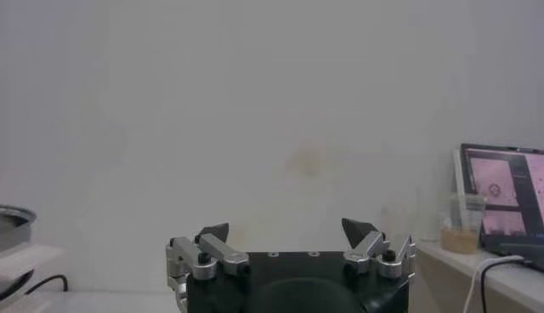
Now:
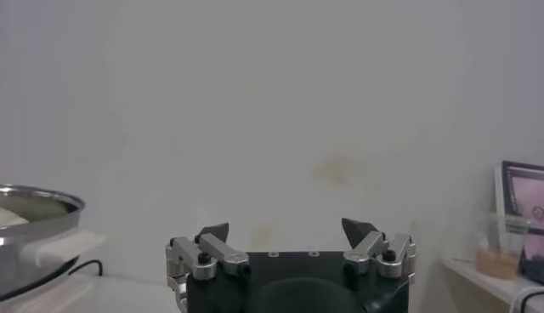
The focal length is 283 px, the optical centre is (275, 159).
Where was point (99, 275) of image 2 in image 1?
[64, 290]
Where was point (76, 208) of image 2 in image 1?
[26, 221]
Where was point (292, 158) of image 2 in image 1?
[261, 153]
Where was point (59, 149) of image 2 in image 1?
[8, 159]
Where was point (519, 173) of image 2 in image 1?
[476, 153]
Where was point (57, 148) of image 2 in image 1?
[5, 158]
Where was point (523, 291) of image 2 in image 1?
[482, 263]
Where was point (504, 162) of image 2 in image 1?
[462, 145]
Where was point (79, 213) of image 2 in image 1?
[29, 225]
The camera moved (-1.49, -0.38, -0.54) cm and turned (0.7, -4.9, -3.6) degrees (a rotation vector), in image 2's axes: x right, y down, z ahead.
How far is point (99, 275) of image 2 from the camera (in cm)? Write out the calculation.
Same point in image 1: (64, 290)
Lens distortion: small
Without the rotation = (64, 290) rotated by (-0.7, 4.9, 3.6) degrees = (91, 274)
Shift in x = 91 - 99 = -8 px, too small to triangulate
Depth by eye ~ 65.3 cm
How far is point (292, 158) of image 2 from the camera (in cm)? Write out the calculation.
Same point in image 1: (261, 153)
Lens distortion: small
Without the rotation = (261, 153) rotated by (-0.7, 4.9, 3.6) degrees = (285, 156)
Shift in x = 285 - 292 = -7 px, too small to triangulate
Depth by eye ~ 64.2 cm
